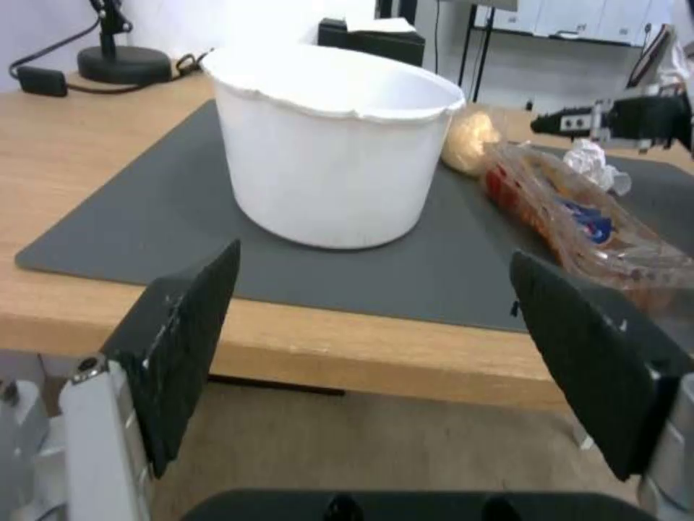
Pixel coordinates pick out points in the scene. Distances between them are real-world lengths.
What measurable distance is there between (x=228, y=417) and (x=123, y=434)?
113.6 centimetres

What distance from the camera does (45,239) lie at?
259 mm

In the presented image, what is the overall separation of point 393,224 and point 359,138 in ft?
0.253

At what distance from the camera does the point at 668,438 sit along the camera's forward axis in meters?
0.070

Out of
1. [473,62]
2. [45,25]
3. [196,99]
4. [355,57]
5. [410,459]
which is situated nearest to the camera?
[355,57]

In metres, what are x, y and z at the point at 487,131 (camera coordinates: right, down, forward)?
(0.174, -0.121, 0.434)

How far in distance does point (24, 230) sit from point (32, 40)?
27.72 inches

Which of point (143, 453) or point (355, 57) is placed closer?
point (143, 453)

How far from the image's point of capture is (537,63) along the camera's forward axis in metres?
2.803

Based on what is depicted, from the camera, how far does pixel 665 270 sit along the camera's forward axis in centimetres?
27.2

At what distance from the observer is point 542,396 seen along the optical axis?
22.7 cm

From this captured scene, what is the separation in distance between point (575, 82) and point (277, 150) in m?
3.405

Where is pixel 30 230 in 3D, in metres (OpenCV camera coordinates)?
(-0.245, -0.018, 0.268)

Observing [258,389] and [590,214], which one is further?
[258,389]

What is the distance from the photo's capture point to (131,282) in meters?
0.240

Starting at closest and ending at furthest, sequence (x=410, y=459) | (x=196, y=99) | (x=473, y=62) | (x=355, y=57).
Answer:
(x=355, y=57) → (x=196, y=99) → (x=410, y=459) → (x=473, y=62)

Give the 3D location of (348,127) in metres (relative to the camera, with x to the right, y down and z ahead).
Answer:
(0.001, -0.067, 0.233)

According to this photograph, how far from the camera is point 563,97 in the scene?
114.15 inches

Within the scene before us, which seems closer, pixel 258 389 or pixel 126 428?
pixel 126 428

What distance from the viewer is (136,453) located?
73mm

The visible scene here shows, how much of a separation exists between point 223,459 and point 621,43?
3.384 m

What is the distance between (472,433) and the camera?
115.9 centimetres

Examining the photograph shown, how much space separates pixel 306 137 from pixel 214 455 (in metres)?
0.979
